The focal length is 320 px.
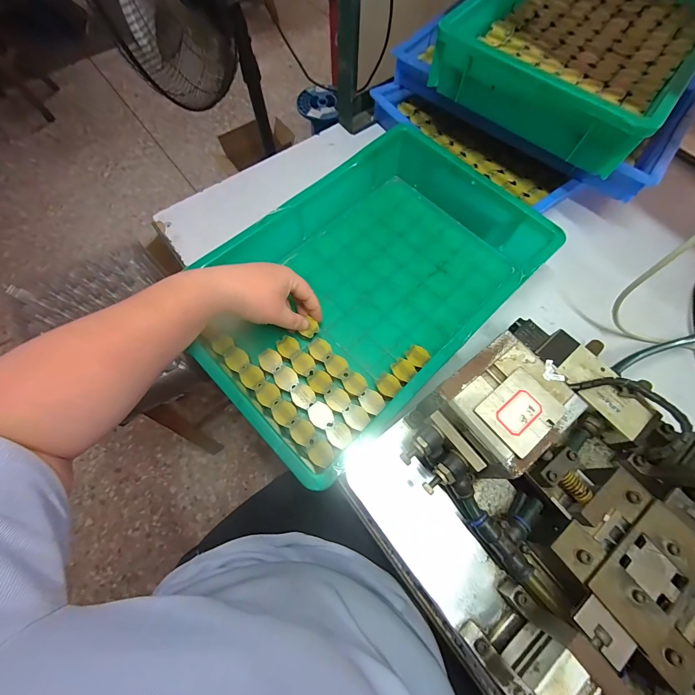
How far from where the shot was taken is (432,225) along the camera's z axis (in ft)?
1.644

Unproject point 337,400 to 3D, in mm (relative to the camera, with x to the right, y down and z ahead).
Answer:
(-12, 64, 384)

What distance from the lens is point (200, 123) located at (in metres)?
1.536

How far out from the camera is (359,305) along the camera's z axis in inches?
17.93

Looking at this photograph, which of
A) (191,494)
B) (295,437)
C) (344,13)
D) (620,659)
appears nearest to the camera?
(620,659)

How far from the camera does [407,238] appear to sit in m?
0.494

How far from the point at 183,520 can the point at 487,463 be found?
3.477 feet

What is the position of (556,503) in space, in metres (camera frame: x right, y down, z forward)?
(0.180, 0.134, 0.276)

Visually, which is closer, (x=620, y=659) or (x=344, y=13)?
(x=620, y=659)

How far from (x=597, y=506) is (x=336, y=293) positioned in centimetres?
36.0

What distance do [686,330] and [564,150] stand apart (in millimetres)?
293

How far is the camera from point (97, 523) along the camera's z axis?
0.987 meters

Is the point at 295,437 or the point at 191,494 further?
the point at 191,494

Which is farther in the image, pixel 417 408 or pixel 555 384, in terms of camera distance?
pixel 417 408

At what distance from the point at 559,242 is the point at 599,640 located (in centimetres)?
39.5

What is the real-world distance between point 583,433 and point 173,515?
1.128 meters

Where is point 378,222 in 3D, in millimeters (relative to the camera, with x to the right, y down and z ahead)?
(49, -196, 503)

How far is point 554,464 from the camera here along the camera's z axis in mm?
273

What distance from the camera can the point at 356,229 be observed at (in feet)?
1.633

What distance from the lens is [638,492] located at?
0.905ft

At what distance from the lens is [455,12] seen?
41.5 centimetres

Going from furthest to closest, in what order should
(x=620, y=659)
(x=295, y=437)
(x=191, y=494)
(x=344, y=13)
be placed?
1. (x=191, y=494)
2. (x=344, y=13)
3. (x=295, y=437)
4. (x=620, y=659)

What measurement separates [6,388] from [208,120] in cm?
174.8
